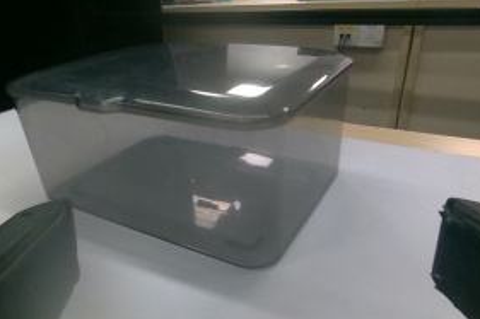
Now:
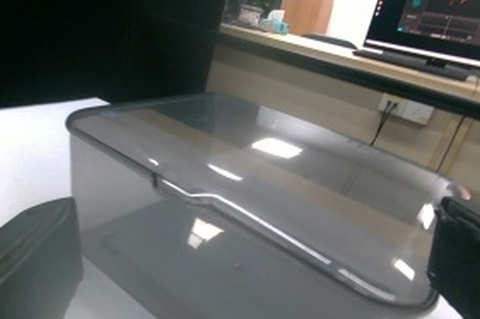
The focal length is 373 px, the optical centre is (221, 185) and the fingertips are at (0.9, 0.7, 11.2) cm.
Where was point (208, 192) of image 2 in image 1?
[115, 96]
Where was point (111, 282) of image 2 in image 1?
[98, 218]
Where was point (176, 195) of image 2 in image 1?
[94, 109]
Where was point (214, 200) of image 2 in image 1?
[120, 101]
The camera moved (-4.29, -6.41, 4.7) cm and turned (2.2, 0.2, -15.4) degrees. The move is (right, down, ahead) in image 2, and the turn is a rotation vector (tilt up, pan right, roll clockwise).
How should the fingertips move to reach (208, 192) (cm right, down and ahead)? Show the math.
Match in image 1: (115, 96)
Lens distortion: small
Without the rotation = (115, 96) rotated by (-2.2, -0.2, 15.4) degrees = (140, 86)
Parallax in y = 86 - 192 = -106 px
Pixels from centre = 86 - 185 = -99 px
Depth = (focal length · move down - pixels from centre · move ahead) / parallax = (373 · (-6.41) - (-99) · 4.7) / (-106) = (-2390.93 - (-465.3)) / (-106) = -1925.63 / (-106) = 18.2 cm
Right of the camera = (x - centre x) · depth / focal length = (208 - 221) · 18.2 / 373 = -0.6 cm
Down from the camera = (y - centre y) · depth / focal length = (192 - 185) · 18.2 / 373 = 0.3 cm
Offset = (right, down, depth) - fingertips = (-0.6, 0.3, 18.2) - (0.9, 0.7, 11.2) = (-1.5, -0.4, 7.0) cm
Between the fingers? no
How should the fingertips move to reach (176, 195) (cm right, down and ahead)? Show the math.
Match in image 1: (94, 109)
Lens distortion: small
Without the rotation = (94, 109) rotated by (-2.2, -0.2, 15.4) degrees = (116, 93)
Parallax in y = 93 - 195 = -102 px
Pixels from centre = 93 - 185 = -92 px
Depth = (focal length · move down - pixels from centre · move ahead) / parallax = (373 · (-6.41) - (-92) · 4.7) / (-102) = (-2390.93 - (-432.4)) / (-102) = -1958.53 / (-102) = 19.2 cm
Right of the camera = (x - centre x) · depth / focal length = (176 - 221) · 19.2 / 373 = -2.3 cm
Down from the camera = (y - centre y) · depth / focal length = (195 - 185) · 19.2 / 373 = 0.5 cm
Offset = (right, down, depth) - fingertips = (-2.3, 0.5, 19.2) - (0.9, 0.7, 11.2) = (-3.2, -0.2, 8.0) cm
Between the fingers? no
